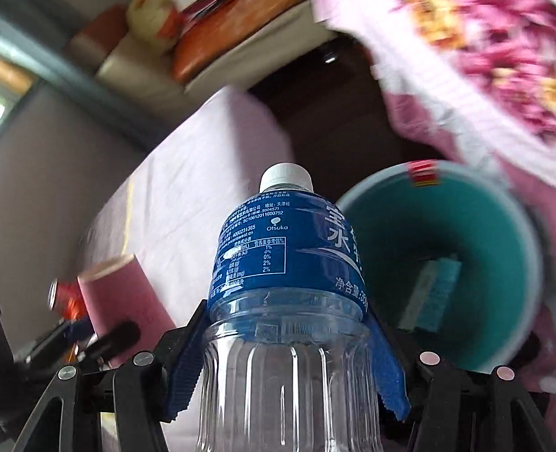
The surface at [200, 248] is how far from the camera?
0.308 m
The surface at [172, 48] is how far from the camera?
1.089 m
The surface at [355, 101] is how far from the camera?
0.966 m
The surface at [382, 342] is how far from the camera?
0.084 m
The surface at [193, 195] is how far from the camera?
0.354 m
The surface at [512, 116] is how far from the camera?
0.154 m
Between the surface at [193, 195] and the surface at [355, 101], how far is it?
0.857 m
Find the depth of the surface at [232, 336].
0.090 m
